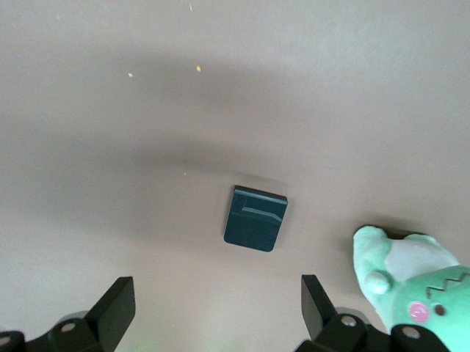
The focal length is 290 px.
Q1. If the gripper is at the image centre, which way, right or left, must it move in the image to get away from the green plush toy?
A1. left

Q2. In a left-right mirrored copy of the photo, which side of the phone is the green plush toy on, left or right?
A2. left

